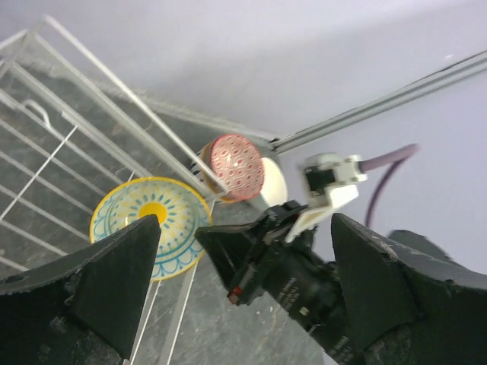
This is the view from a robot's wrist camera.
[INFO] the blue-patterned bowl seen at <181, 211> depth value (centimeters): 34.2
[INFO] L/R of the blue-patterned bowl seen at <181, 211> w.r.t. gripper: left
